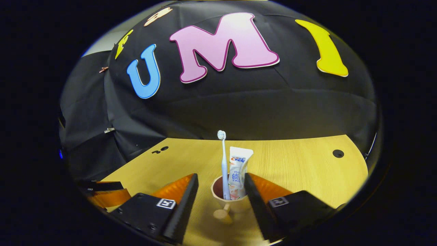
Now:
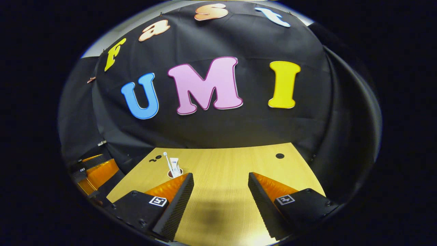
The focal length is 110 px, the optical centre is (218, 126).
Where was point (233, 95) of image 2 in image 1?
[260, 47]
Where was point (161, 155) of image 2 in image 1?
[168, 147]
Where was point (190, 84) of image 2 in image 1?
[196, 42]
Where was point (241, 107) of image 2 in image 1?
[278, 65]
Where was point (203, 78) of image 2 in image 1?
[213, 33]
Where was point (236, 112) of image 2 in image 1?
[270, 75]
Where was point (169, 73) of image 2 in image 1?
[171, 38]
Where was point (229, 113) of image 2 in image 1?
[260, 77]
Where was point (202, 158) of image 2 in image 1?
[219, 153]
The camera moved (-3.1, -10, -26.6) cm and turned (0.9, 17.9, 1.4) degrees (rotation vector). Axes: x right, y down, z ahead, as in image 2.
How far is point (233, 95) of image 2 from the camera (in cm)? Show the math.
In image 1: (260, 47)
Lens distortion: too large to triangulate
Estimated depth ≈ 54.7 cm
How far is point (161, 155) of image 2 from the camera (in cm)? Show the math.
In image 1: (168, 147)
Lens distortion: too large to triangulate
Estimated depth ≈ 77.2 cm
